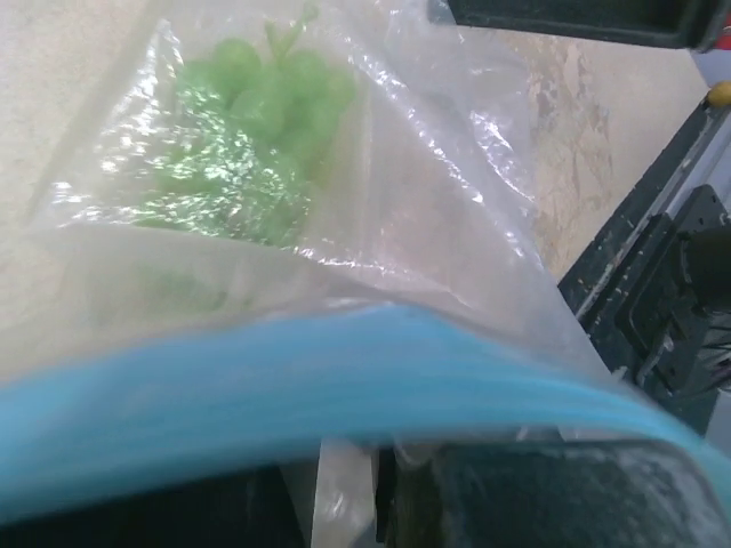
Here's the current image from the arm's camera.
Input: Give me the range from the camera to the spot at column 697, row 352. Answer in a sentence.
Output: The range from the camera to the spot at column 697, row 352 is 12.8 inches.
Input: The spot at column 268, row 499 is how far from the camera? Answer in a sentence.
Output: The camera sees the spot at column 268, row 499 at a depth of 2.9 inches.
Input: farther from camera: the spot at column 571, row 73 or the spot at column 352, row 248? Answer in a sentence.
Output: Between the spot at column 571, row 73 and the spot at column 352, row 248, the object deeper in the scene is the spot at column 571, row 73.
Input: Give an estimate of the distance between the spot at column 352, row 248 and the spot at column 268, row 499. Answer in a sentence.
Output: In the real scene, the spot at column 352, row 248 and the spot at column 268, row 499 are separated by 6.5 inches, point to point.
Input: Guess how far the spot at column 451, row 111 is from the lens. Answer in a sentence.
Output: The camera is separated from the spot at column 451, row 111 by 11.0 inches.
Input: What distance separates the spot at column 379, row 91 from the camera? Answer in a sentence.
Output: The image puts the spot at column 379, row 91 at a depth of 9.9 inches.
